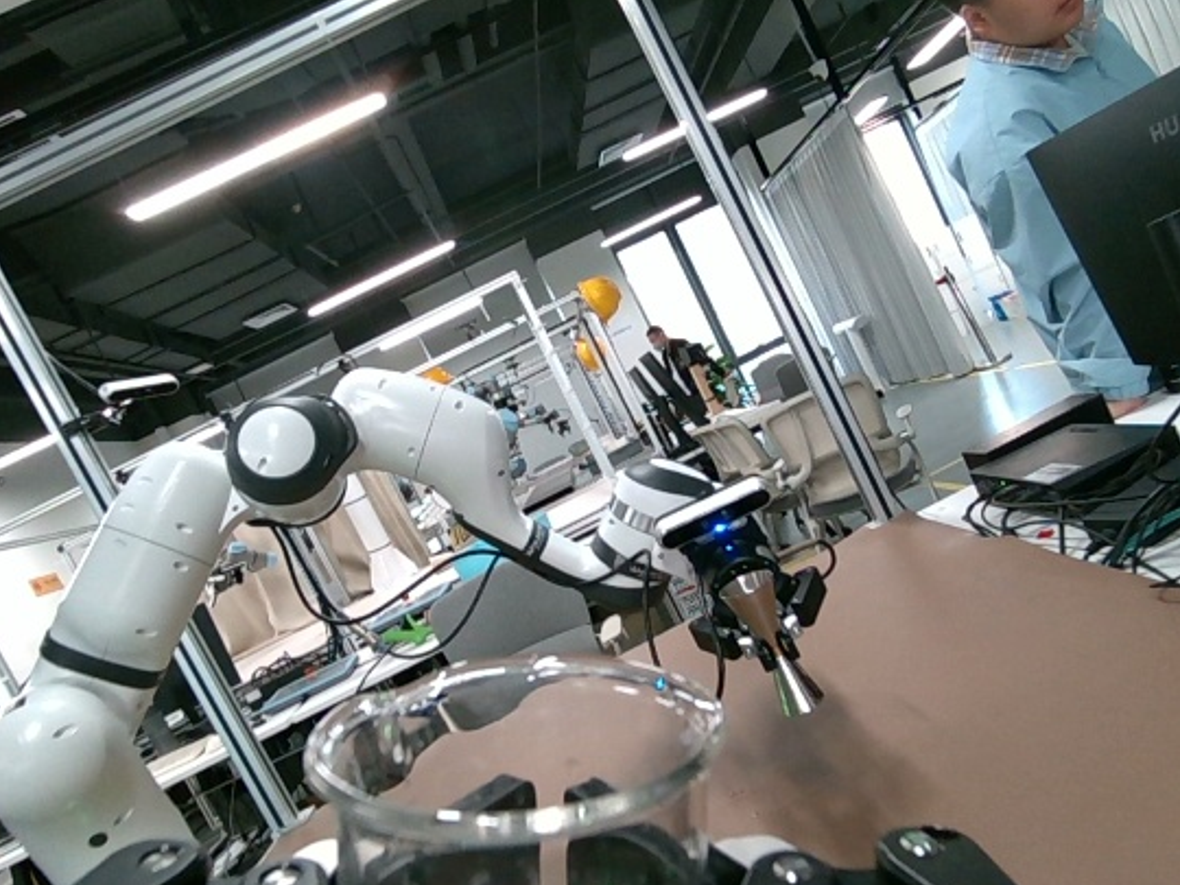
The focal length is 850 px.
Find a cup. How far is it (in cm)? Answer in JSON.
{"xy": [586, 875], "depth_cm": 9.7}
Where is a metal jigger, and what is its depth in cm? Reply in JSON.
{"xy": [750, 595], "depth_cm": 76.2}
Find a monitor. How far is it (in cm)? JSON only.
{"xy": [1178, 186], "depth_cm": 86.9}
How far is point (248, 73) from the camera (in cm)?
133.6
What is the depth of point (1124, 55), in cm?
139.9
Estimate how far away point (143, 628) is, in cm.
77.9
